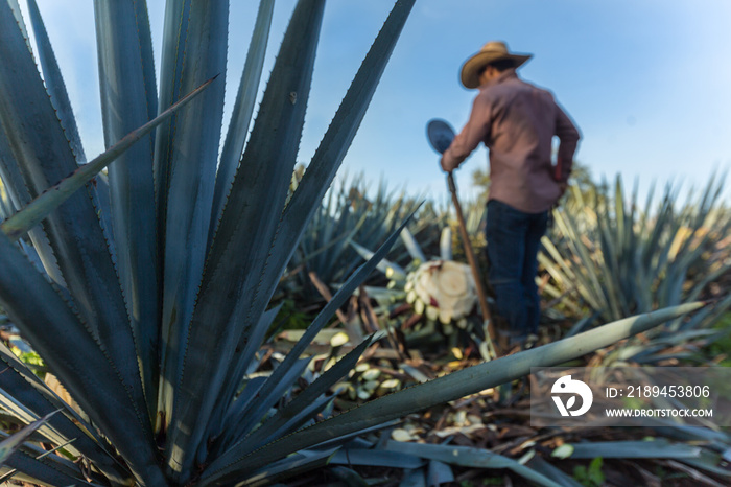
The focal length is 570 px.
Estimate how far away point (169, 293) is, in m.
1.40
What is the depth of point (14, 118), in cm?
116.9
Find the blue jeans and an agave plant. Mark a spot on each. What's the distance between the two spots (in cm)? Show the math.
Blue jeans: at (515, 267), depth ≈ 306.5 cm
Agave plant: at (641, 256), depth ≈ 331.9 cm
Difference across the image ≈ 80.4 cm
Depth difference = 331.9 − 306.5 = 25.4 cm
Total distance = √(difference across the image² + depth difference²) = √(80.4² + 25.4²) = 84.3 cm
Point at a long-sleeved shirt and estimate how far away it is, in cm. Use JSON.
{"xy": [518, 142], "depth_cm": 310.4}
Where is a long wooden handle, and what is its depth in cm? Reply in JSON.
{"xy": [472, 259], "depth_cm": 277.0}
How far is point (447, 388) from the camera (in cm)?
124.3
